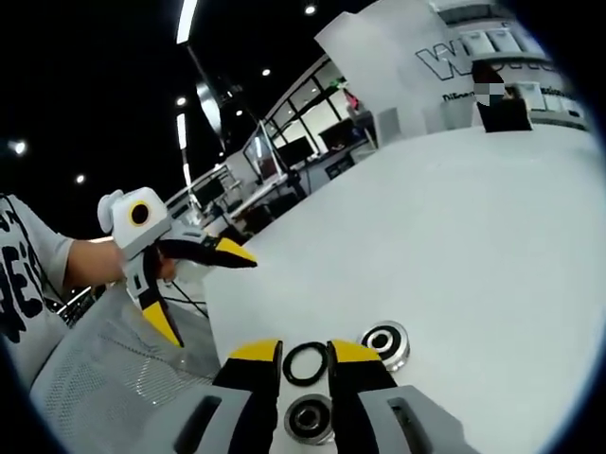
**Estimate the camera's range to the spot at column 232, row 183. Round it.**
About 4.36 meters.

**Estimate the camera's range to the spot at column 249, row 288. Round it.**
About 0.36 meters.

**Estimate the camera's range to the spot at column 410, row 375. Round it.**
About 0.11 meters.

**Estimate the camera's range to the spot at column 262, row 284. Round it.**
About 0.35 meters.

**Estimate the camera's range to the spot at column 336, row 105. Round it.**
About 2.88 meters.

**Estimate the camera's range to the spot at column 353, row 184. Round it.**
About 0.61 meters.

